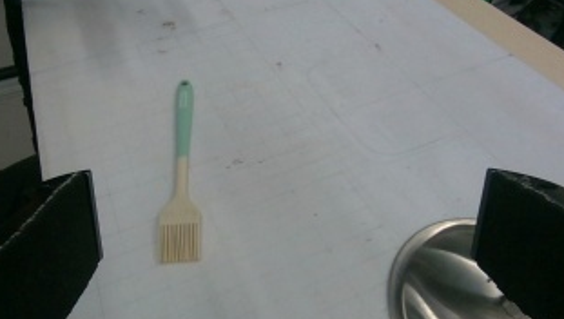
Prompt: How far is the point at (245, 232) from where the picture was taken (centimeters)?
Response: The point at (245, 232) sits about 30.3 centimeters away.

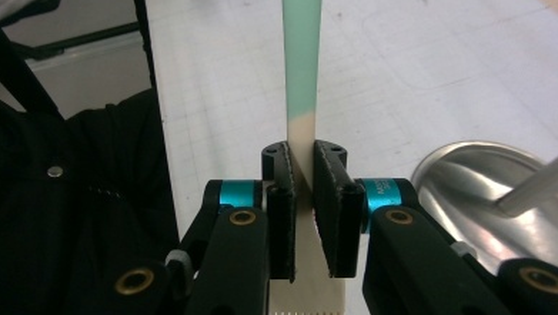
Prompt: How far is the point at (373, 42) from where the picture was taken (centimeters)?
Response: The point at (373, 42) sits about 39.3 centimeters away.

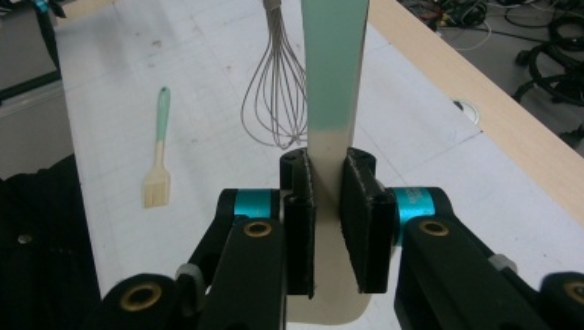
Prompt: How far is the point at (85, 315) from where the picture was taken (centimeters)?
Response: The point at (85, 315) sits about 48.3 centimeters away.

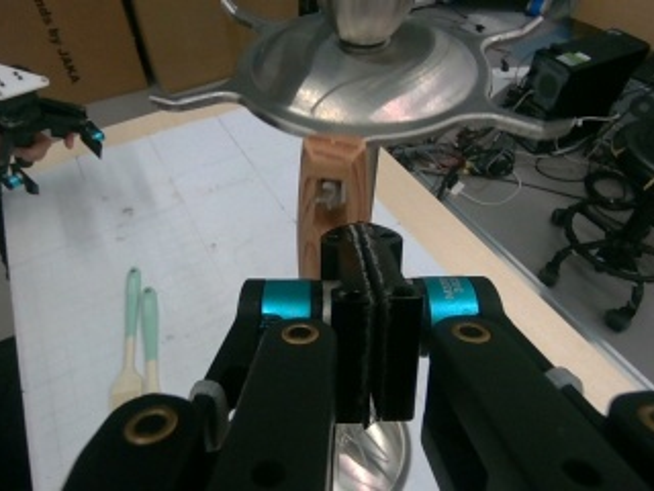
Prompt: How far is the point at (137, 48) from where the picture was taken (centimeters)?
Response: The point at (137, 48) sits about 196.7 centimeters away.

